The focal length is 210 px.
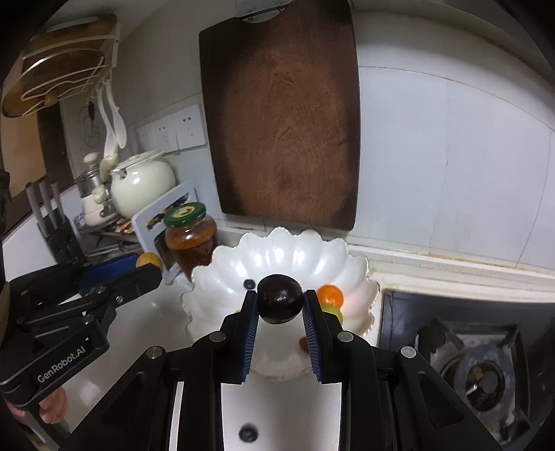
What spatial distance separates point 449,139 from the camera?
8.62 inches

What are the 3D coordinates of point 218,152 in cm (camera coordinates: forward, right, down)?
(36.0, -11.4, -15.9)

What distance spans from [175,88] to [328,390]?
0.599 metres

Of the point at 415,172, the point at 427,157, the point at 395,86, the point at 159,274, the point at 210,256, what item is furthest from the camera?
the point at 210,256

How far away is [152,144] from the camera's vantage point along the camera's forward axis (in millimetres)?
438

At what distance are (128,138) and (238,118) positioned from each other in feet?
1.400

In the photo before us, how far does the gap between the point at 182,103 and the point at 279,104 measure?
23.6 centimetres

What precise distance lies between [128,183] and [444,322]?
1.871ft

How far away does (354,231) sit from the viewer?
377mm

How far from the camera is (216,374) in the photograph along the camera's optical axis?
0.062 m

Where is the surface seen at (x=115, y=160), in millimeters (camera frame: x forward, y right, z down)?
(304, -322, -153)

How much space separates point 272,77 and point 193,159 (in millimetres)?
261

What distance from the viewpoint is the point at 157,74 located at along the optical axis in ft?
1.058

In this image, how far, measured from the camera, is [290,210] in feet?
1.200

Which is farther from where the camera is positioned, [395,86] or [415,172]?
[415,172]

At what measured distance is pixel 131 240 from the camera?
0.344 m

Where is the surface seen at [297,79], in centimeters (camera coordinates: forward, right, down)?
(24.1, 2.4, -22.5)

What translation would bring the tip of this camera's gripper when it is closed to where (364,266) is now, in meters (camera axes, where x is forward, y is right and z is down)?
(0.180, 0.127, 0.007)

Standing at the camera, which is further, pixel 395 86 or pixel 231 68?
pixel 231 68

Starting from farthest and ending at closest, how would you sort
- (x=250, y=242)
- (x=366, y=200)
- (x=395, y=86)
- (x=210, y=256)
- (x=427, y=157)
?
(x=250, y=242)
(x=210, y=256)
(x=366, y=200)
(x=427, y=157)
(x=395, y=86)

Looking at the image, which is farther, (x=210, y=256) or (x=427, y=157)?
(x=210, y=256)

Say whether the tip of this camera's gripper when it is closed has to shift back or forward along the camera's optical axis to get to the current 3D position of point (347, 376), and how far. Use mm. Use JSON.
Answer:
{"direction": "back", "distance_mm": 70}

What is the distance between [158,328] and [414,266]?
481 mm

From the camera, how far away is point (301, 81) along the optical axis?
241 millimetres

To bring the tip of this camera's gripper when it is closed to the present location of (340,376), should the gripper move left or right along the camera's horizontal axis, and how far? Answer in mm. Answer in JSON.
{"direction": "right", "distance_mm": 21}

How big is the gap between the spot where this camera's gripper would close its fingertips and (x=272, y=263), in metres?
0.271

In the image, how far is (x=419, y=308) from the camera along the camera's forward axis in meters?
0.288
